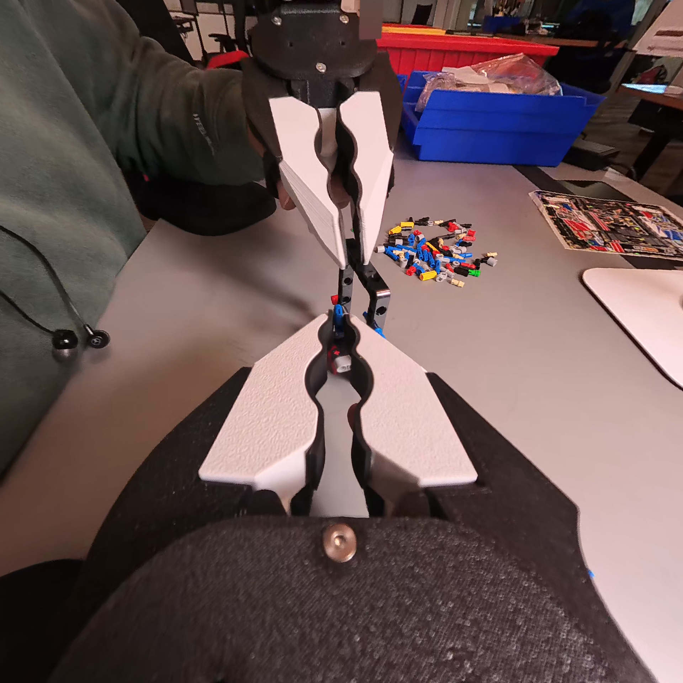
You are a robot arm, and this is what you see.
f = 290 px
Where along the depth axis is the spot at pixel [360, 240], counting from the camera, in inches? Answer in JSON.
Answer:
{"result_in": 6}
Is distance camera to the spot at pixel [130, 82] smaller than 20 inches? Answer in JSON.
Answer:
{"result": true}
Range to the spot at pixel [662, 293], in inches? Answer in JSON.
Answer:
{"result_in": 11}
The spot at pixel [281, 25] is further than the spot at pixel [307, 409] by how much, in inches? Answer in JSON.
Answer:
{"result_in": 3}
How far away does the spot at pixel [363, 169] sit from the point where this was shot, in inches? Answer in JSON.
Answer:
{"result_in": 6}
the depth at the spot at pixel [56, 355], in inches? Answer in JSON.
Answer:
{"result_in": 7}
